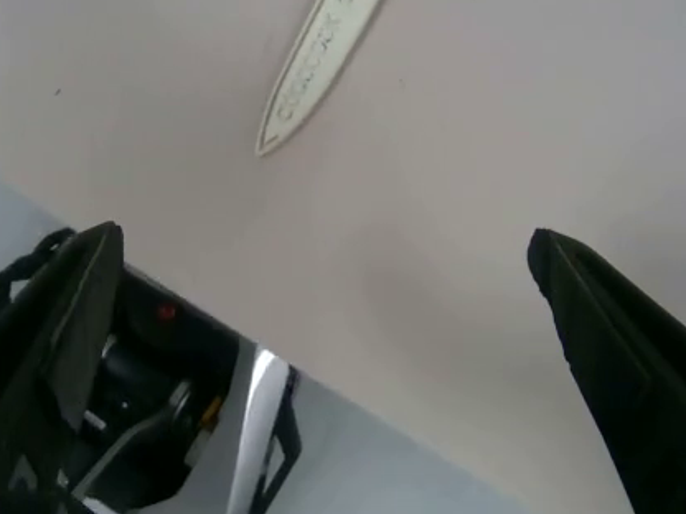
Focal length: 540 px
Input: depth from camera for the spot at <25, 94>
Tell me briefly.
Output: I'd estimate 0.283 m.
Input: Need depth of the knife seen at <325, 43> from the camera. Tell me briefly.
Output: The knife seen at <325, 43> sits about 0.279 m away.
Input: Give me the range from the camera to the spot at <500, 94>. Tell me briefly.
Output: 0.279 m, roughly.
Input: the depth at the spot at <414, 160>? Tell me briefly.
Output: That's 0.278 m.
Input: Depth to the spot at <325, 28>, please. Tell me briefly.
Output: I'd estimate 0.279 m.
